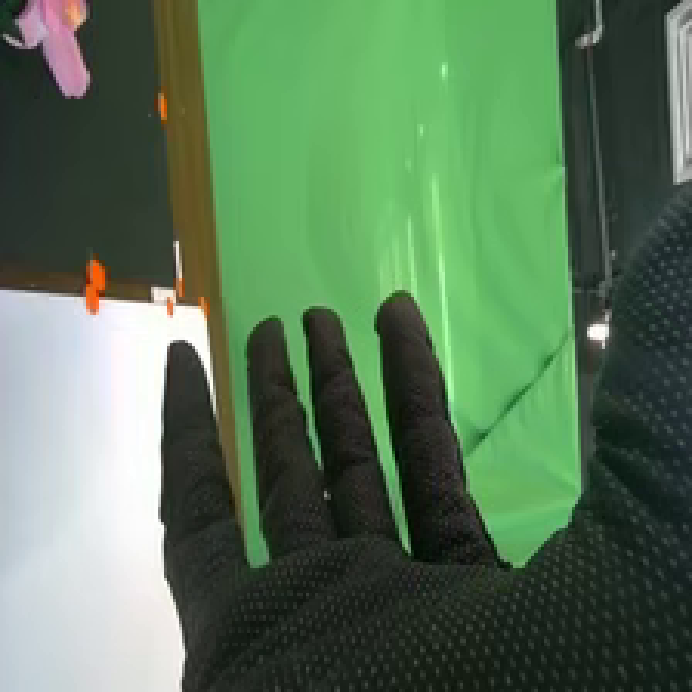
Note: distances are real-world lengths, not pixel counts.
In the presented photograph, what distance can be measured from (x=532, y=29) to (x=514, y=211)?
42.5cm

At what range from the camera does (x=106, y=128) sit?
0.301m

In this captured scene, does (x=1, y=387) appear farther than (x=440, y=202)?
No

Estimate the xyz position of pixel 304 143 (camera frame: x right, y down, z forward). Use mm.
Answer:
(-162, -405, 1255)

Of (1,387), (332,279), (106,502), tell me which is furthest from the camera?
(332,279)

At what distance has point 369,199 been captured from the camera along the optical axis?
1313 mm

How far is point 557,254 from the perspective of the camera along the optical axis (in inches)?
61.87

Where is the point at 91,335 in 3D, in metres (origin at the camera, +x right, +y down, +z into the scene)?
(-0.189, -0.004, 0.253)

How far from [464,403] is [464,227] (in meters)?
0.422

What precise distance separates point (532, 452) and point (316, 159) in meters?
1.158

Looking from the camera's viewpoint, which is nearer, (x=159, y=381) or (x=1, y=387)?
(x=1, y=387)

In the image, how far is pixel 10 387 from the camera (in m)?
0.192

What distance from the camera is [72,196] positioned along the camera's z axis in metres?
0.253

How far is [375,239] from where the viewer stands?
1335 millimetres

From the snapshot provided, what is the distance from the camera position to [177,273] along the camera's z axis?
1.307 ft

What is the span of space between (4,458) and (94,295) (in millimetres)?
95

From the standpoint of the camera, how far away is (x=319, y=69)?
3.990ft
